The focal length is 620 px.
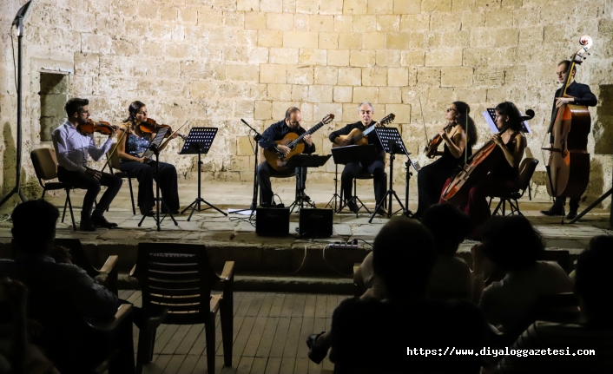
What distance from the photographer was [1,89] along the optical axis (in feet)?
22.7

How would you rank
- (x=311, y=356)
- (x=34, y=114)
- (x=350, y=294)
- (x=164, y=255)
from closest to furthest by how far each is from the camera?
(x=311, y=356)
(x=164, y=255)
(x=350, y=294)
(x=34, y=114)

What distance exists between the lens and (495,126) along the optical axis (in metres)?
5.57

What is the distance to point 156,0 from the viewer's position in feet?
29.5

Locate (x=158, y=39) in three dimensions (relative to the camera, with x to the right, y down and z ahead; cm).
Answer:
(-217, -217, 905)

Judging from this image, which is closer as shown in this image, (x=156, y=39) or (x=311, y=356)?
(x=311, y=356)

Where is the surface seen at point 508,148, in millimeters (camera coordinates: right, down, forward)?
(1700, -322, 5191)

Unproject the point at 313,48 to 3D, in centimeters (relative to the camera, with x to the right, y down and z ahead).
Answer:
(10, -210, 934)

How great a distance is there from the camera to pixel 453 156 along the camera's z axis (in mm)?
6004

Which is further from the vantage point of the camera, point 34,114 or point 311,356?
point 34,114

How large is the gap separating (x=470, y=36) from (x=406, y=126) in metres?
1.57

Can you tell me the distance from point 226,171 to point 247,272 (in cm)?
470

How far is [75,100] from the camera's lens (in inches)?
223

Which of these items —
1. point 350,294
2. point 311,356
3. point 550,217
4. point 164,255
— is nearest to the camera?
point 311,356

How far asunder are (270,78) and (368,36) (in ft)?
5.26

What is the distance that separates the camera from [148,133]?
6625mm

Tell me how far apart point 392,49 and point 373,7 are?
2.25ft

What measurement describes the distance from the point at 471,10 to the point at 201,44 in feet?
13.0

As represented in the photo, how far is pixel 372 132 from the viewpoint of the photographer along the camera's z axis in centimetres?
682

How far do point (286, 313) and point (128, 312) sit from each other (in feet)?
6.08

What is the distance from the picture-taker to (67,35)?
8.23 m

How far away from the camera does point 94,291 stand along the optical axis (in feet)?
7.73

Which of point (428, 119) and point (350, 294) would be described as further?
point (428, 119)
